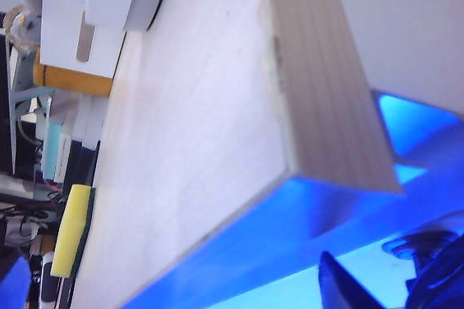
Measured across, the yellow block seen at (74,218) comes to 2.9 centimetres.
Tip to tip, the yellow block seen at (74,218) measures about 12.1 centimetres.
